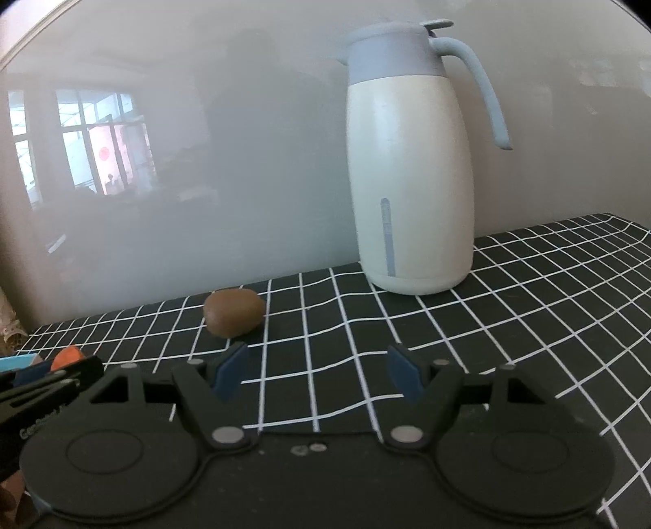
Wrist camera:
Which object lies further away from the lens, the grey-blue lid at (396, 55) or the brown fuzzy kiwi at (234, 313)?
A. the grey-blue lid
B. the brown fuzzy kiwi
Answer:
B.
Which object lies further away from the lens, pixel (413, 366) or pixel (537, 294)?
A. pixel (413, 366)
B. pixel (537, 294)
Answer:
B.
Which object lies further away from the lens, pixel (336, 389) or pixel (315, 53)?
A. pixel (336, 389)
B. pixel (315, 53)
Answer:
B.
